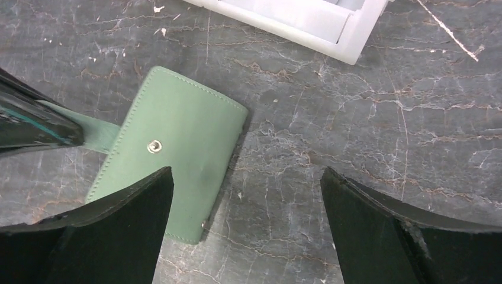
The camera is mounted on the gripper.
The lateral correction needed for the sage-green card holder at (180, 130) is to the left.
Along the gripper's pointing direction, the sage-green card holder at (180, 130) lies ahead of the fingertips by 4 centimeters.
